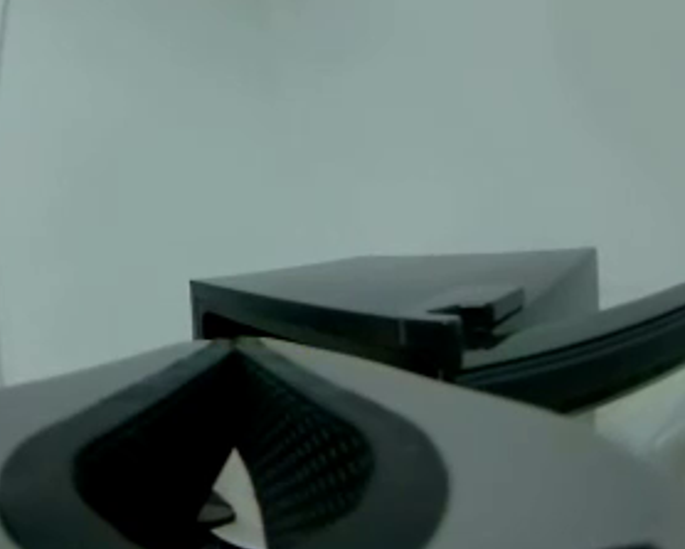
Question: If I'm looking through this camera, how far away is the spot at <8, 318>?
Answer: Around 76.9 centimetres

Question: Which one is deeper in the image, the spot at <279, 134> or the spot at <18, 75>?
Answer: The spot at <279, 134>

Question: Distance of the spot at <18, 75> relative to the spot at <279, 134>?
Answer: Around 88.1 centimetres

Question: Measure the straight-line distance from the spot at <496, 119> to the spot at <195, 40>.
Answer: Around 96.1 centimetres

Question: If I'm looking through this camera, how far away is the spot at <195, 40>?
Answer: Around 99.1 centimetres

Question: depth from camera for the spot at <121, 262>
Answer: Around 94.3 centimetres

